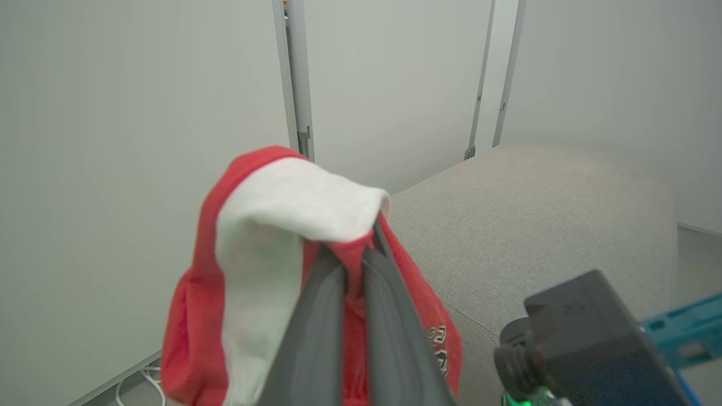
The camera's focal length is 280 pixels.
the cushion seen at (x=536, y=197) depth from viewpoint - 24.4 inches
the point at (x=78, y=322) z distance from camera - 19.5 inches
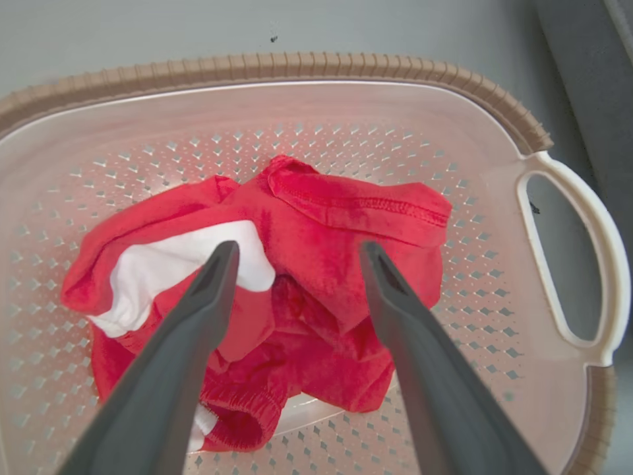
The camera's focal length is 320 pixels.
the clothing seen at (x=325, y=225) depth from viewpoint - 6.9 inches
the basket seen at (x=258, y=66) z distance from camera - 5.7 inches
